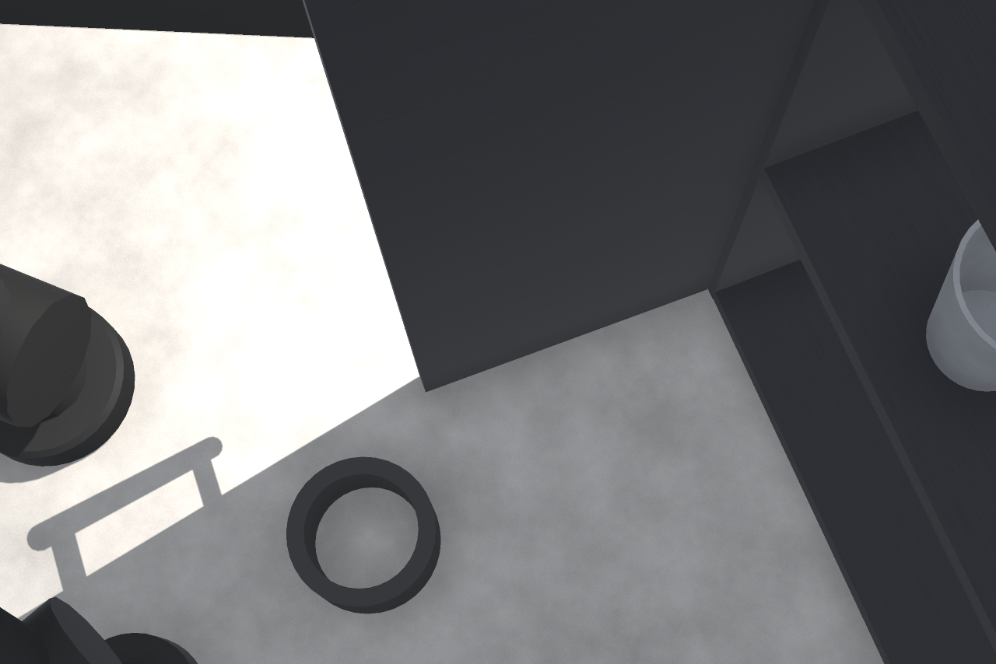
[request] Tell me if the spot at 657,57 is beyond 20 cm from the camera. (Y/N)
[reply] Y
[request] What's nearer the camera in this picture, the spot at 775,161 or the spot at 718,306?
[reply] the spot at 775,161
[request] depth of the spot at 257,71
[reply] 102.5 cm
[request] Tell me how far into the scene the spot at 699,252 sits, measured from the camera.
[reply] 86.7 cm
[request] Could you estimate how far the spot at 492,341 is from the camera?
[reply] 88.5 cm
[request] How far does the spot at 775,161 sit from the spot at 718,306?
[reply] 22.5 cm
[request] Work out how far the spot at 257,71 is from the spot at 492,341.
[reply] 31.4 cm
